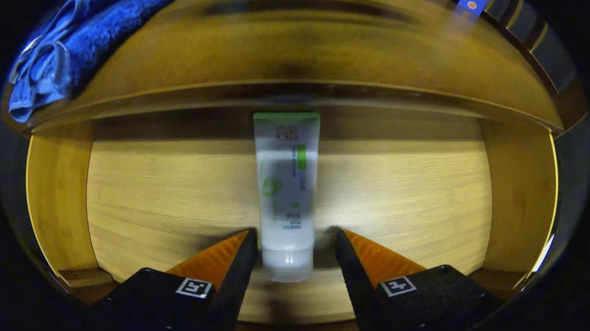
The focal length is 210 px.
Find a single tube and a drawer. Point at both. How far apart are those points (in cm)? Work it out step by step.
Single tube: pixel (286, 183), depth: about 13.8 cm
Drawer: pixel (142, 195), depth: about 15.2 cm
Gap across the image: about 14.3 cm
Depth gap = 15.2 - 13.8 = 1.4 cm
Straight-line distance = sqrt(gap across the image^2 + depth gap^2) = sqrt(14.3^2 + 1.4^2) = 14.4 cm
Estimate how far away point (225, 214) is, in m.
0.152
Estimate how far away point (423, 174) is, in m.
0.162
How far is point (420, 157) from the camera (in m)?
0.166
